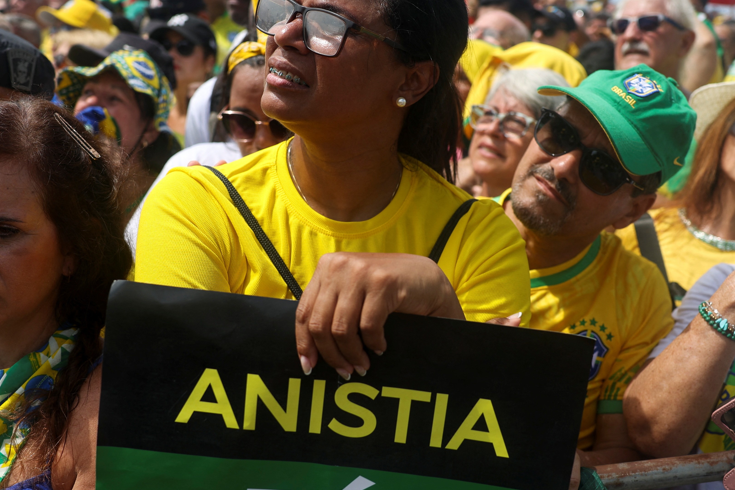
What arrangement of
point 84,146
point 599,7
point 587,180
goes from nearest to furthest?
point 84,146 → point 587,180 → point 599,7

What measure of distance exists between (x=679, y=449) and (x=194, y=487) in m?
1.40

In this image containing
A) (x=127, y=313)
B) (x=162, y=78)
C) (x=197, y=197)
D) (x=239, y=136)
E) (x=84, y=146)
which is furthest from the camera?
(x=162, y=78)

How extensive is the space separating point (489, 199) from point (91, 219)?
3.04 feet

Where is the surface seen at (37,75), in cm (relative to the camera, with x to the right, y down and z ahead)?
(-125, -64, 318)

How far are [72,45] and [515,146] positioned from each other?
329cm

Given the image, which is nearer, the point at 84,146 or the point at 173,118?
the point at 84,146

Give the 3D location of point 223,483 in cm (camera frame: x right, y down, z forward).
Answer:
(-24, 40, 141)

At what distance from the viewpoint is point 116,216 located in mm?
2051

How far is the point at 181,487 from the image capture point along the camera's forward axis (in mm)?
1406

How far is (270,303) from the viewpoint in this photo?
1.37 m

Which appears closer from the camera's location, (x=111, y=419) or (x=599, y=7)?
(x=111, y=419)

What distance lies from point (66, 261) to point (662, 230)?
2589 mm

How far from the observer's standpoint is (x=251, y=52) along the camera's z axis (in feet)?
11.2

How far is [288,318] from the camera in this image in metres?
1.36

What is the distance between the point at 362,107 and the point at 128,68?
2.82 meters

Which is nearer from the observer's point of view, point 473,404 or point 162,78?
point 473,404

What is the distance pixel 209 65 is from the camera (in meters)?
6.76

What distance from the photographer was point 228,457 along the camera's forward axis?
1.41 m

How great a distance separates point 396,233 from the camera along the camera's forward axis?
5.70 feet

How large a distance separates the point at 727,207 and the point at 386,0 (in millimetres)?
2328

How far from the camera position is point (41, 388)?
1828mm

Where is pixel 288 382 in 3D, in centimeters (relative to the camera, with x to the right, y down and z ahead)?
(-13, 23, 139)
